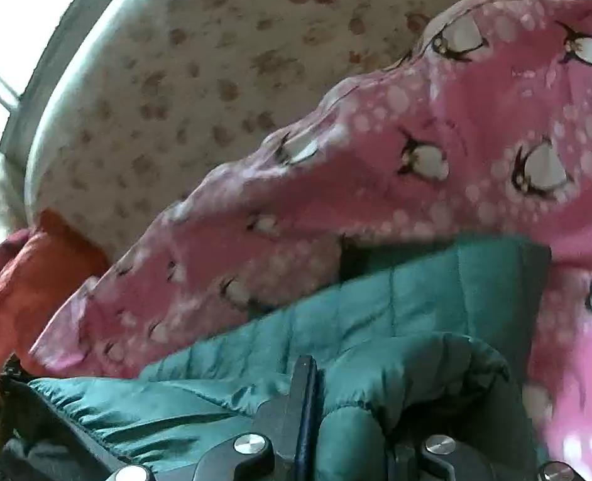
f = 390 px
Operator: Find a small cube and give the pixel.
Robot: not in view
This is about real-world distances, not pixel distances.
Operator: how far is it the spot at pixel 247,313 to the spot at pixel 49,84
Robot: 90.3 centimeters
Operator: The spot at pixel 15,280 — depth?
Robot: 61.9 centimeters
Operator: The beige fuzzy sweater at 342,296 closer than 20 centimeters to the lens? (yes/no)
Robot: not in view
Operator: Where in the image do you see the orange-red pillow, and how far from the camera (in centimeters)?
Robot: 28,285, 62.6 centimeters
